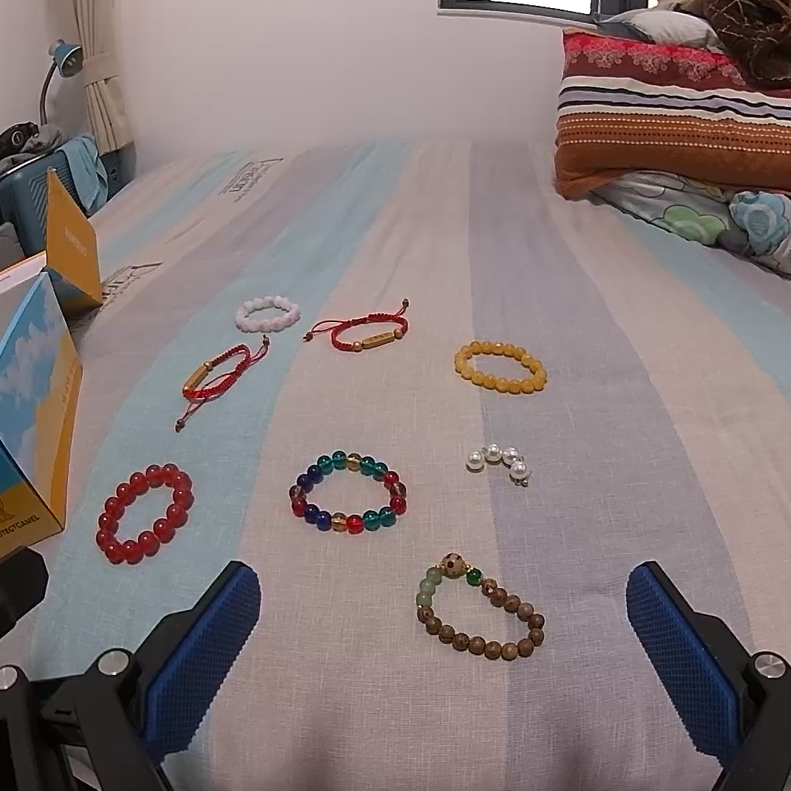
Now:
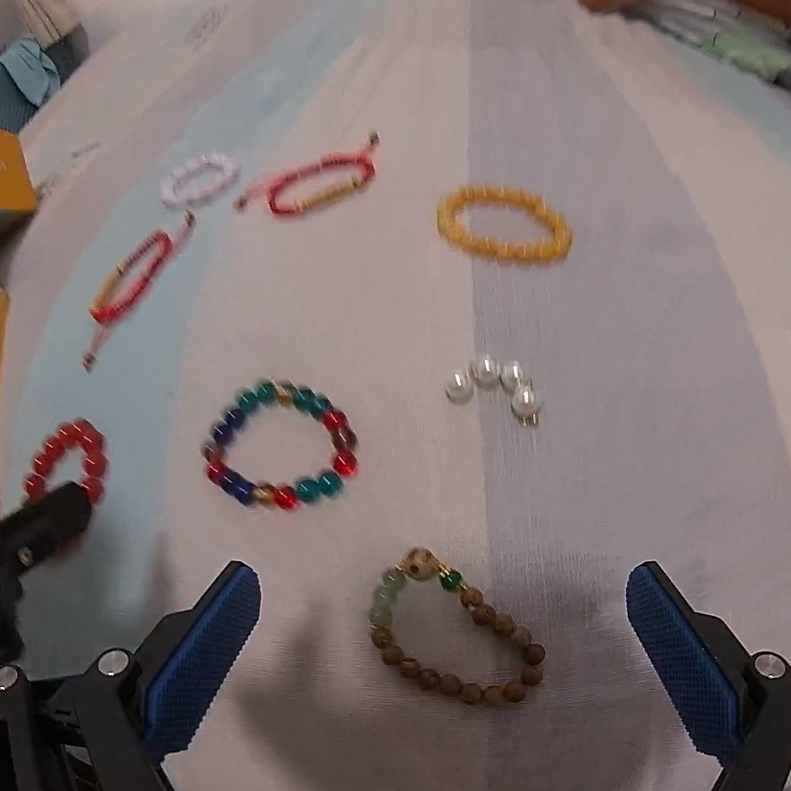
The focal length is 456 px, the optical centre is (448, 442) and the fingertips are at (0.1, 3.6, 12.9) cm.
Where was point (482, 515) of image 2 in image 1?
[493, 537]
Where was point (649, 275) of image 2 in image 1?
[601, 397]
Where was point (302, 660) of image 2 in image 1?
[362, 632]
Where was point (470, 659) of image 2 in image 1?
[490, 629]
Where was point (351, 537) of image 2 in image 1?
[403, 550]
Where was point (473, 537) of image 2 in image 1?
[487, 550]
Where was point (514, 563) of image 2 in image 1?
[517, 566]
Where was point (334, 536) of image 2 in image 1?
[390, 550]
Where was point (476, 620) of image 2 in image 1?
[493, 602]
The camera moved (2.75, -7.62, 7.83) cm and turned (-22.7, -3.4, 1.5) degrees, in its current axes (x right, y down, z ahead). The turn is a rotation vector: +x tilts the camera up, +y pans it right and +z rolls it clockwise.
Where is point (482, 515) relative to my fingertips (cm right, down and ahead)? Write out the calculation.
In image 1: (493, 537)
Lens distortion: small
With the camera's turn undone = (493, 537) rotated by (22.7, 3.4, -1.5) degrees = (521, 352)
Disparity in y = 352 − 515 = -163 px
Pixels from centre = 352 − 442 = -90 px
Depth = (focal length × move down − pixels from centre × move ahead) ÷ disparity = (456 × (-7.62) − (-90) × 7.83) ÷ (-163) = (-3474.72 − (-704.7)) ÷ (-163) = -2770.02 ÷ (-163) = 17.0 cm
Right of the camera = (x − centre x) × depth ÷ focal length = (482 − 448) × 17.0 ÷ 456 = 1.3 cm
Down from the camera = (y − centre y) × depth ÷ focal length = (515 − 442) × 17.0 ÷ 456 = 2.7 cm
From the fingertips = (right, down, depth) − fingertips = (1.3, 2.7, 17.0) − (0.1, 3.6, 12.9) = (1.2, -0.9, 4.1) cm
Between the fingers? no
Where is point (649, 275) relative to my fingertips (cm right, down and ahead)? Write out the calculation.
In image 1: (601, 397)
Lens distortion: too large to triangulate
Depth by eye ≈ 21.2 cm
Right of the camera ≈ 10.6 cm
Down from the camera ≈ -8.8 cm
From the fingertips = (right, down, depth) − fingertips = (10.6, -8.8, 21.2) − (0.1, 3.6, 12.9) = (10.5, -12.4, 8.3) cm
Between the fingers? no
